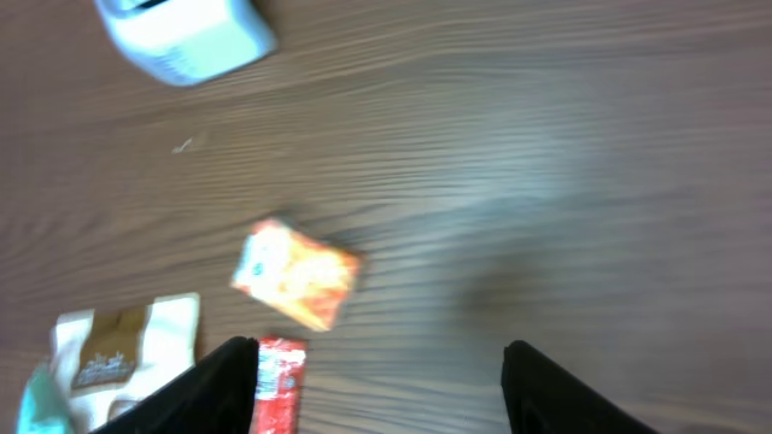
**Question:** Relative to the hand, does the white barcode scanner fall on the left or right?
**Answer:** Left, judging by the image.

**Question:** Is the white barcode scanner still farther away than 400 mm along the line the tool tip is pointing?
**Answer:** No

**Question:** In image space from the wrist cam, does the gripper go up or down toward the white barcode scanner?
**Answer:** Should be up.

